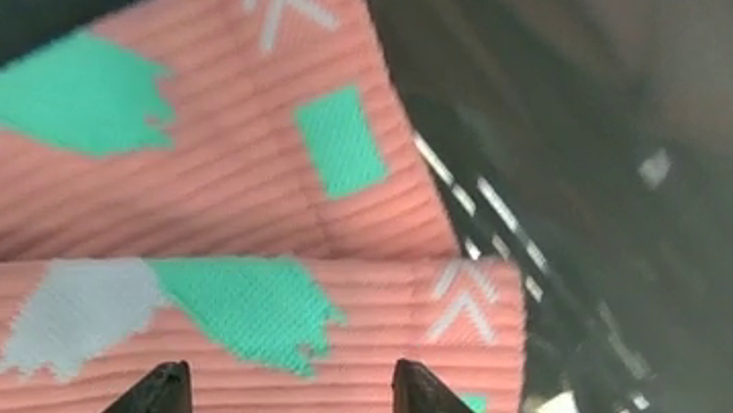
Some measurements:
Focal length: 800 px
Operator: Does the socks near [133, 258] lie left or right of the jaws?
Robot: left
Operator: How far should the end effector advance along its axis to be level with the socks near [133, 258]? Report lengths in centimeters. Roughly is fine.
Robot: 3
